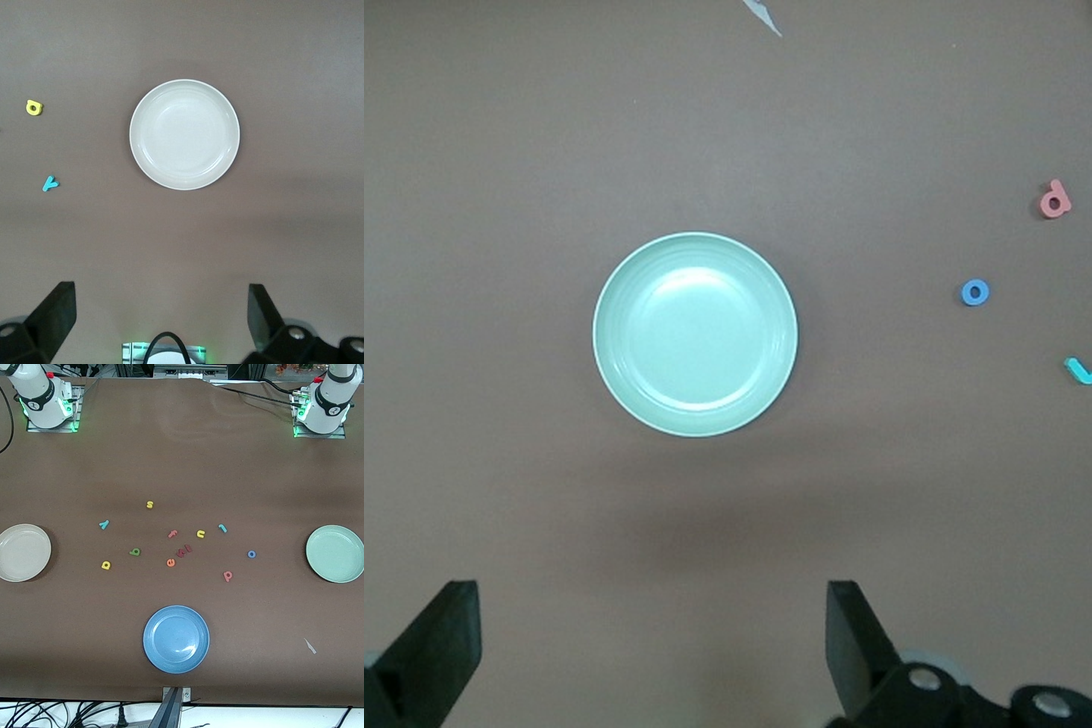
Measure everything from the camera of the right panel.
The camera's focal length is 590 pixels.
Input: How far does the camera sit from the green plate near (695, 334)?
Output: Roughly 58.4 cm
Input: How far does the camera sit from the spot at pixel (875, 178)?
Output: Roughly 57.1 cm
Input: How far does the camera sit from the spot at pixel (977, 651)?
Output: Roughly 62.5 cm
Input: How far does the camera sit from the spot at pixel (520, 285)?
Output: Roughly 58.7 cm
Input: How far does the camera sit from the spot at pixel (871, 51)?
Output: Roughly 55.8 cm
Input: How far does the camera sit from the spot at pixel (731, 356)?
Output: Roughly 58.5 cm
